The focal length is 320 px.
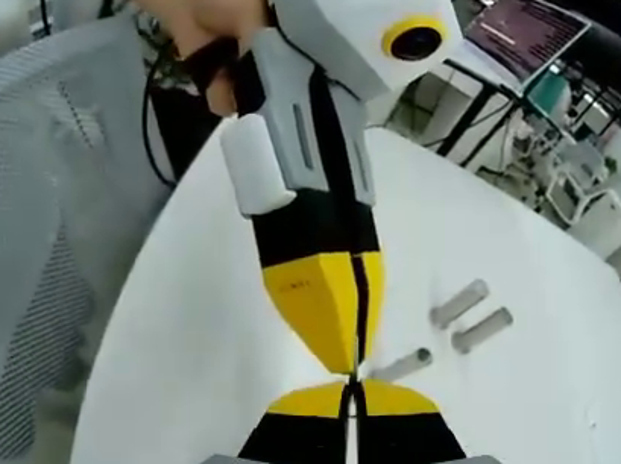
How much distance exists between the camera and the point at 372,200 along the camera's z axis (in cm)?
14.9

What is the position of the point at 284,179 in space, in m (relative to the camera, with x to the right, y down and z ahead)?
(-0.008, -0.016, 0.100)

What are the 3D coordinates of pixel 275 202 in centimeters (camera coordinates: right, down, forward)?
(-1.1, -0.9, 10.0)

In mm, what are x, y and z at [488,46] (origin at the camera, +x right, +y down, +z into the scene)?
(408, -451, 587)

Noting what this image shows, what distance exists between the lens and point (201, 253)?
248 millimetres

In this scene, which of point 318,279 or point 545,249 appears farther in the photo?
point 545,249

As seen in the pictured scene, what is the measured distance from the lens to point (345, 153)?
0.457 ft

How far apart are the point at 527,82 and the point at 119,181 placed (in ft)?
2.21

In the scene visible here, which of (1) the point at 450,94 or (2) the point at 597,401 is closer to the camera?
(2) the point at 597,401

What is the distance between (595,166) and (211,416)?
3867 millimetres

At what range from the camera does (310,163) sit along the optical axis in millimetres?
111

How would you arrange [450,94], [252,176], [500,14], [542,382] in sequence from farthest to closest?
[450,94], [500,14], [542,382], [252,176]

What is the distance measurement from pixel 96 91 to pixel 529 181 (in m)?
2.60

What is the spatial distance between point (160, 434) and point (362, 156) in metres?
0.20

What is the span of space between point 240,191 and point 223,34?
0.09 metres

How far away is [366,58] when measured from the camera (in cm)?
12.0

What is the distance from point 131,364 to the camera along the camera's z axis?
0.568ft

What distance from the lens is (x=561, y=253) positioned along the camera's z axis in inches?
21.07

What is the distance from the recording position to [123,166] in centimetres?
21.8

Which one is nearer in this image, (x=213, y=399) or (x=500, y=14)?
(x=213, y=399)

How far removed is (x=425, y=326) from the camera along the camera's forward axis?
0.28 metres

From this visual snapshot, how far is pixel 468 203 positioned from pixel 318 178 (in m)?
0.44

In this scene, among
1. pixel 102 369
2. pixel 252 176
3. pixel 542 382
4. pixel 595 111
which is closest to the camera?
pixel 252 176
